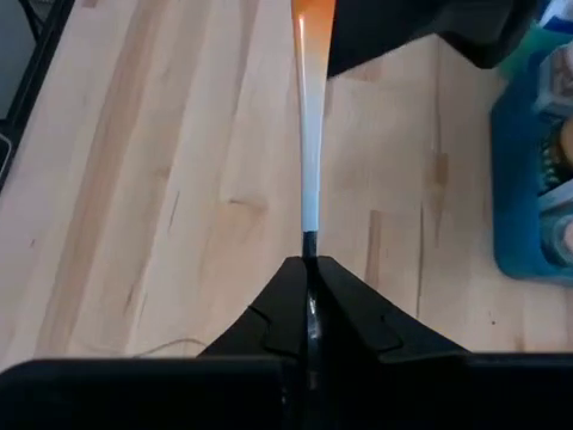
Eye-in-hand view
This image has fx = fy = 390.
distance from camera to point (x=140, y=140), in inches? 14
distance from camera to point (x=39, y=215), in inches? 13
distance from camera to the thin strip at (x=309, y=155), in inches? 4
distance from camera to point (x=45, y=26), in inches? 15
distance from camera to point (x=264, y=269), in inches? 13
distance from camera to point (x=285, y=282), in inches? 4
